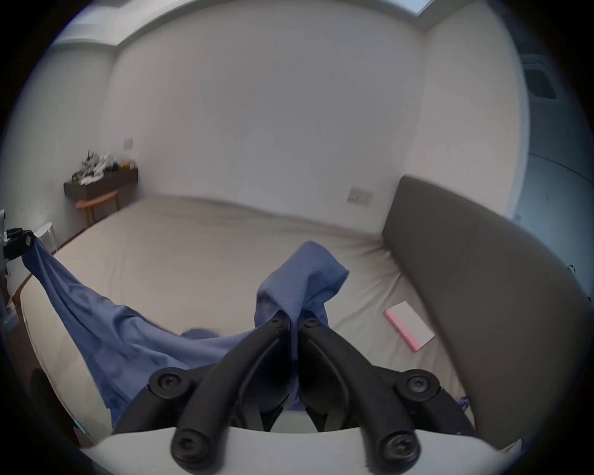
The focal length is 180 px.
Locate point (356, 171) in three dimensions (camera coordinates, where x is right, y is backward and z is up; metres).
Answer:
(0.402, -1.096, 0.449)

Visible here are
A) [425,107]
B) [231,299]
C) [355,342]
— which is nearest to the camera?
[355,342]

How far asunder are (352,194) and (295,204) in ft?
1.338

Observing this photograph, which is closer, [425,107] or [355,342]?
[355,342]

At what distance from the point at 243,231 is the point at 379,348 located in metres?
0.850

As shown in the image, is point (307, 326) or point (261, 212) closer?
point (307, 326)

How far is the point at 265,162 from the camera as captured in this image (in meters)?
1.107

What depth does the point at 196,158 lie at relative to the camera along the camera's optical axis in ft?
3.609

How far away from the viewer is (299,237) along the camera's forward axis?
3.351 feet

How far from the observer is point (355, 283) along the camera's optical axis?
73.5cm

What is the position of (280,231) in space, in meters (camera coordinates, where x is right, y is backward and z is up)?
(-0.100, -1.041, 0.040)

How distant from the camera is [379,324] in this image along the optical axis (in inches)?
21.38

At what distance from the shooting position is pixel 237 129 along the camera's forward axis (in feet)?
3.293

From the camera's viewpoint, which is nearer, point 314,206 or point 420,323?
point 420,323

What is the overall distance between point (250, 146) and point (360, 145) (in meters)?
0.741

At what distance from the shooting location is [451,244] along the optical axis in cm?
54.5

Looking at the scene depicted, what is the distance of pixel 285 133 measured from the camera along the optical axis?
1.011 meters

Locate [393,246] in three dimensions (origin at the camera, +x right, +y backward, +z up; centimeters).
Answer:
(62.4, -103.1, -5.7)

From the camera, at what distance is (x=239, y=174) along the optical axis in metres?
1.151

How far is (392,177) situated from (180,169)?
1.617 metres

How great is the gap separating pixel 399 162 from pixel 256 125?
3.316 feet

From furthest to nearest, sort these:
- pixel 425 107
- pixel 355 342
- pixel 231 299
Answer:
1. pixel 425 107
2. pixel 231 299
3. pixel 355 342

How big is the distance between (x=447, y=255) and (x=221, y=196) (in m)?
1.438
